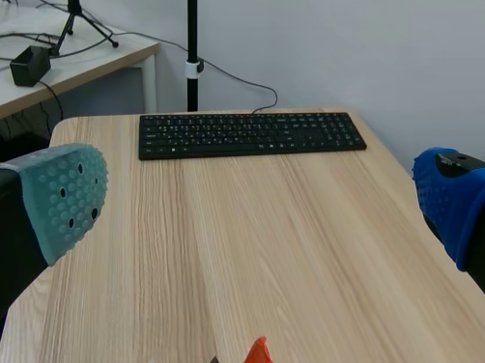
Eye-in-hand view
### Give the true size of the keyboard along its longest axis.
40.7 cm

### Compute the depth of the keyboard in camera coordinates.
66.4 cm

